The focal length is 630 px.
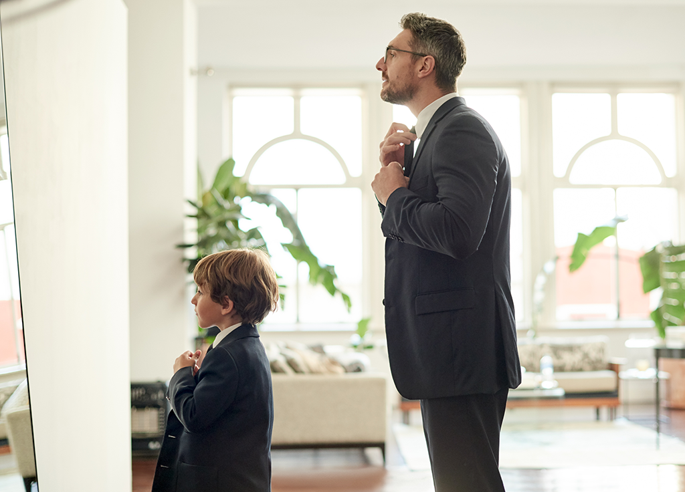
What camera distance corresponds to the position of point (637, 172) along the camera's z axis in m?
7.83

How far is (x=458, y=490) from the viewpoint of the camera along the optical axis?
1221 millimetres

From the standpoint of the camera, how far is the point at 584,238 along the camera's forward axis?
257 inches

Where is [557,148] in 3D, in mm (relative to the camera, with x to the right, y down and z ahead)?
(2660, -1204, 7812)

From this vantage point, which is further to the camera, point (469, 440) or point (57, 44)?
point (57, 44)

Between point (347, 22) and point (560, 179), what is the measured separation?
11.2 ft

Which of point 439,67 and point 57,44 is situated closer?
point 439,67

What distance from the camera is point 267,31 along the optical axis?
6238 millimetres

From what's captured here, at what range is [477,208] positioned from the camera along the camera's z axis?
1.21 meters

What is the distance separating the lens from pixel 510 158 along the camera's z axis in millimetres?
7898

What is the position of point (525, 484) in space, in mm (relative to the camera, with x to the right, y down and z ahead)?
(1039, 1354, 3586)

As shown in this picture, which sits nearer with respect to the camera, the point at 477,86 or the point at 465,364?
the point at 465,364

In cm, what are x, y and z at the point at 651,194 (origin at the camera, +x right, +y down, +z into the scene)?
(383, -64, 783)

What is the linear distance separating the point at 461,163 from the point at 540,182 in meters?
6.79

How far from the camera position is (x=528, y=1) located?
16.3 ft

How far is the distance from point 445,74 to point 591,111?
7181 millimetres

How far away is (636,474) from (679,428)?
193cm

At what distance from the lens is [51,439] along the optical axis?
156 centimetres

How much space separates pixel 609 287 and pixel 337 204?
352 centimetres

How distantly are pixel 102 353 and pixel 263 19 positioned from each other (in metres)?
4.52

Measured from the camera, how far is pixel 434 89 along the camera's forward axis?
4.68ft

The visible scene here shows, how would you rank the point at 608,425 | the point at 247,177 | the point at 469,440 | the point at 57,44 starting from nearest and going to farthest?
the point at 469,440 < the point at 57,44 < the point at 608,425 < the point at 247,177

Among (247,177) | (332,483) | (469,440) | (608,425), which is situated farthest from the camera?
(247,177)
